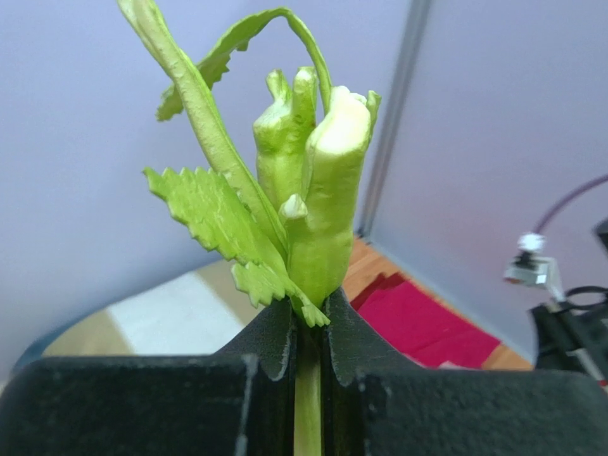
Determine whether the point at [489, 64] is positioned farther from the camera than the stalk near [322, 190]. yes
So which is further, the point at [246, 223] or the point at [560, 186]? the point at [560, 186]
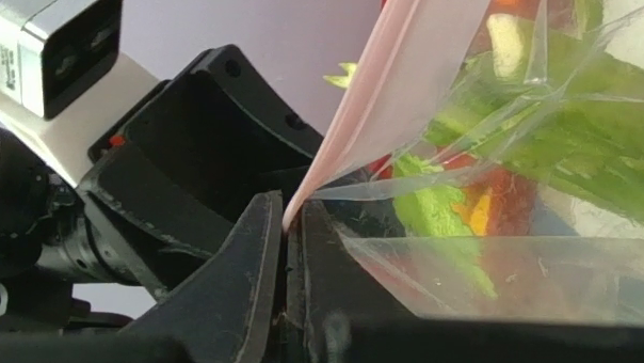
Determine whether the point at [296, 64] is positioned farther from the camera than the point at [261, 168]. yes
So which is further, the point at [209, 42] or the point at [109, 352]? the point at [209, 42]
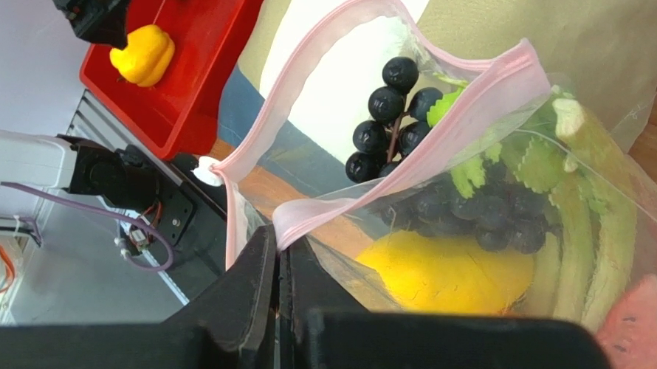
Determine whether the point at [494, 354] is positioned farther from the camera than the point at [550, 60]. no
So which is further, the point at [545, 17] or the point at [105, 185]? the point at [105, 185]
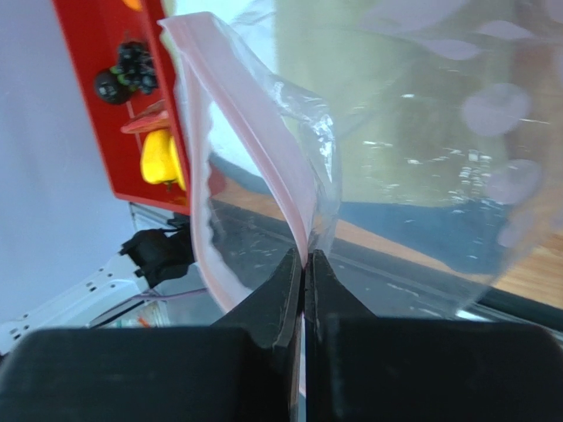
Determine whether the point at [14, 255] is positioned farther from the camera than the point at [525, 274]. yes
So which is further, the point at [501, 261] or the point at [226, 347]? the point at [501, 261]
